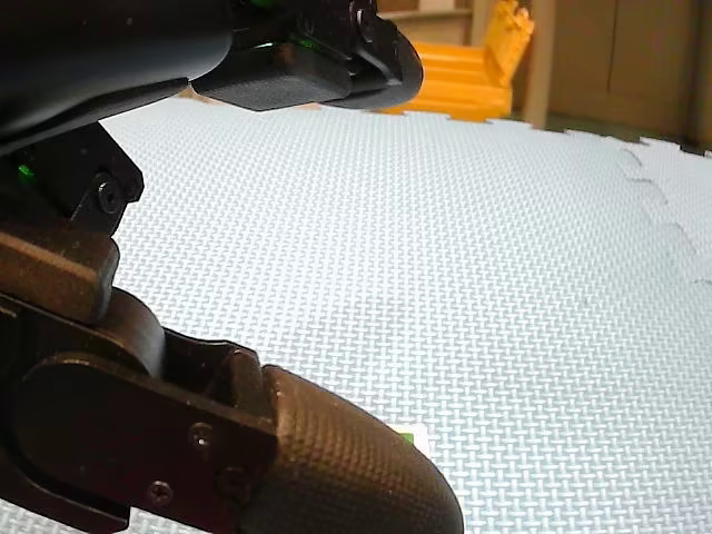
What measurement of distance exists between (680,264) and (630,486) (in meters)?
0.170

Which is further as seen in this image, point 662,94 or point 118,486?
point 662,94

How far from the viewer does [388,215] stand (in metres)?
0.359

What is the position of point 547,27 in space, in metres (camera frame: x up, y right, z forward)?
(0.634, 0.561, 1.519)

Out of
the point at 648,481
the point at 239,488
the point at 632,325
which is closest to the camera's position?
the point at 239,488

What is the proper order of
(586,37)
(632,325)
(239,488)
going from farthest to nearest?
(586,37), (632,325), (239,488)

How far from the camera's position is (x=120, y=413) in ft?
0.260

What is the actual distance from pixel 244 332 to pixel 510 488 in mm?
114

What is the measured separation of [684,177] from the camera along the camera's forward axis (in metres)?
0.430

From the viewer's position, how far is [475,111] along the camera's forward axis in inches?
63.40

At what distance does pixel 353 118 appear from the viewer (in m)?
0.493

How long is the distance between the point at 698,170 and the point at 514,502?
360 millimetres

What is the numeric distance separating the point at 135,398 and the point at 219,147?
0.378 m

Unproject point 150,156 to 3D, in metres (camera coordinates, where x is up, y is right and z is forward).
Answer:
(0.088, -0.089, 0.430)

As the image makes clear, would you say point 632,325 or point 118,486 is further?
point 632,325

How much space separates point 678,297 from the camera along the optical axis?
297mm

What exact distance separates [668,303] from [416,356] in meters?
0.127

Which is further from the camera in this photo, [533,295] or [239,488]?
[533,295]

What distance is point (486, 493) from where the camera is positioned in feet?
0.666

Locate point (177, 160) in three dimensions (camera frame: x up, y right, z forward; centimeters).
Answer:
(8.3, -7.2, 42.3)

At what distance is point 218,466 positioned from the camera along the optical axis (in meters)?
0.081

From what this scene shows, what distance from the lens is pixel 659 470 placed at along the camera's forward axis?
20.7cm

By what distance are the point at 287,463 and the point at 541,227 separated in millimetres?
302
